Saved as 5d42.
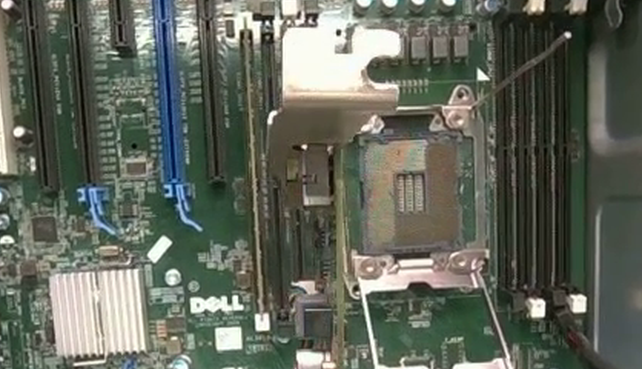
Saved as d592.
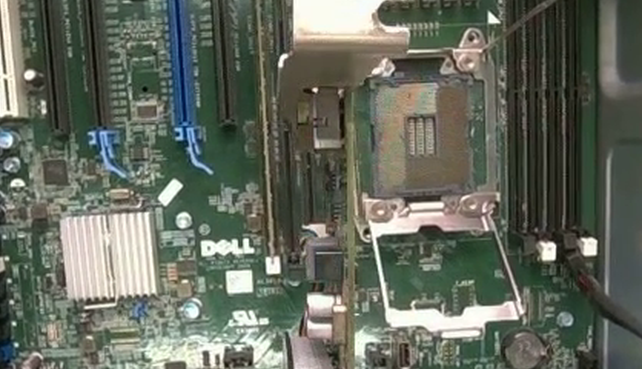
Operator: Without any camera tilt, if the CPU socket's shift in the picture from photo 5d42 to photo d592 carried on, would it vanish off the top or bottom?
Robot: top
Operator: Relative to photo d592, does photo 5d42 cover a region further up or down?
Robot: up
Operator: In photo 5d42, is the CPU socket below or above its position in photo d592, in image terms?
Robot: below
